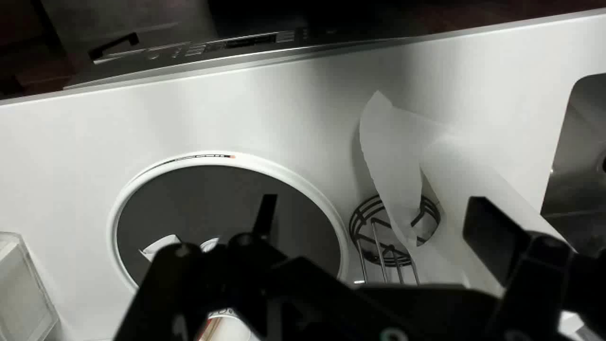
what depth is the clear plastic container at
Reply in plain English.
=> The range from the camera to the clear plastic container is 0.714 m.
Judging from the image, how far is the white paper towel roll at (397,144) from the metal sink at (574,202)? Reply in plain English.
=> A string stretched from the white paper towel roll at (397,144) to the metal sink at (574,202) would measure 0.621 m.
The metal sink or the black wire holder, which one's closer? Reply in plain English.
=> Weighing the black wire holder against the metal sink for camera distance, the nearer is the black wire holder.
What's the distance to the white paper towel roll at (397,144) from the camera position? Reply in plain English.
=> The image puts the white paper towel roll at (397,144) at a depth of 0.543 m.
